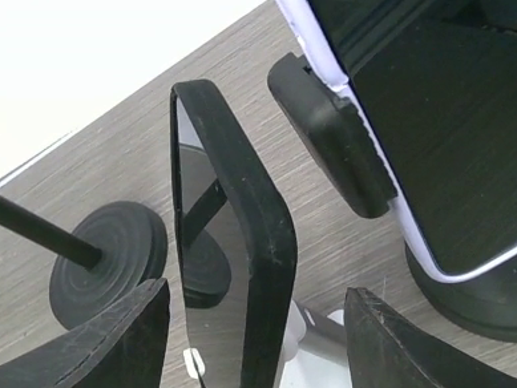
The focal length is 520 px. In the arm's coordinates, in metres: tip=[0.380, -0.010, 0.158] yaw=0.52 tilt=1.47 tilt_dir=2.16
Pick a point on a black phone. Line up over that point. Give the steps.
Black phone: pixel (237, 239)
Where the gripper would land: (254, 301)
Offset right in the image: about 0.012 m, after correcting for the viewing angle (in raw pixels, the point is left of the landing spot)
Offset up in the image: about 0.001 m
Image right, in the arm's axes = (cos(yaw), sin(yaw)) = (cos(0.52), sin(0.52)) = (0.868, 0.497)
Image up, in the arm's axes = (-sin(yaw), cos(yaw)) = (-0.497, 0.868)
Move = offset right * image right + offset up * image up = 0.012 * (0.868, 0.497) + 0.001 * (-0.497, 0.868) = (0.010, 0.007) m
New position = tip + move = (0.380, -0.010) + (0.010, 0.007) = (0.390, -0.003) m
Distance to move = sqrt(0.010^2 + 0.007^2) = 0.012 m
Lined up to begin with (within 0.02 m)? 0.012 < 0.02, so yes
